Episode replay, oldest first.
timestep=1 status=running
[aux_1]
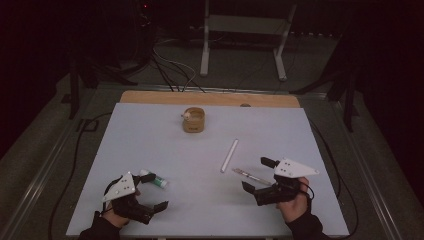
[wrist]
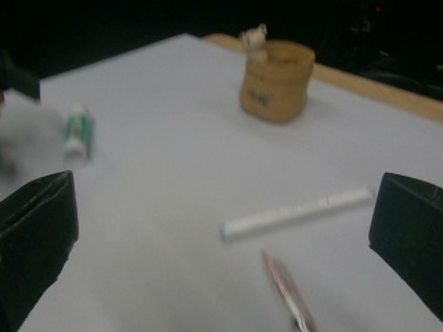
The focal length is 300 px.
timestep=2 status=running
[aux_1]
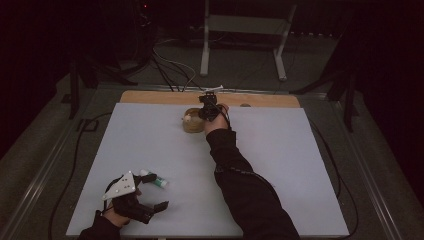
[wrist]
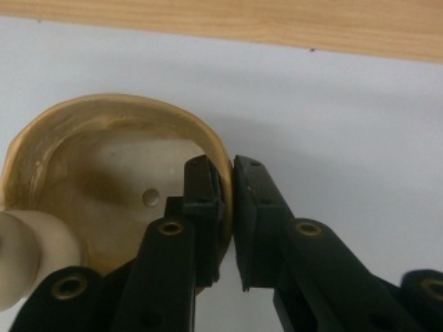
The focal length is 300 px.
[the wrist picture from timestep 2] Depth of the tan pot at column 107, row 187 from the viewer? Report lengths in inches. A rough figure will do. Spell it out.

Five inches

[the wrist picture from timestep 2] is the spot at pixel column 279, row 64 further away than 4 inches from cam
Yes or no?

Yes

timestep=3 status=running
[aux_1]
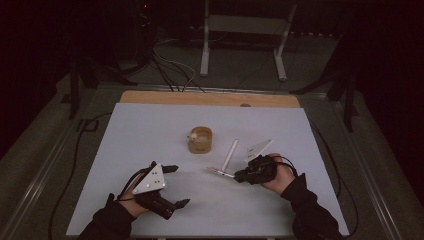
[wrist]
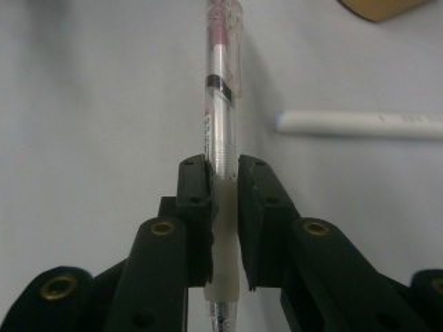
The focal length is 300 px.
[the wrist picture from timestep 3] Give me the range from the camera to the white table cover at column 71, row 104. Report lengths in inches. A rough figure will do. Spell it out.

Seven inches

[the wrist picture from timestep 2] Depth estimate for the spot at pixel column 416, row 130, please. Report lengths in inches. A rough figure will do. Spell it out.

Seven inches

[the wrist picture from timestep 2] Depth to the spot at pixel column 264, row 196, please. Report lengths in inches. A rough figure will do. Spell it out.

Three inches

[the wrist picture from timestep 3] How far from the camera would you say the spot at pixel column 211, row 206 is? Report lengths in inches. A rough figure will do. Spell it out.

Three inches

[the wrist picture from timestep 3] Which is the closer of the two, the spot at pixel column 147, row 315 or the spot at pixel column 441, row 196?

The spot at pixel column 147, row 315

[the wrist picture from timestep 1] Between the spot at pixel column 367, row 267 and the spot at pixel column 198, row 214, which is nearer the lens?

The spot at pixel column 367, row 267

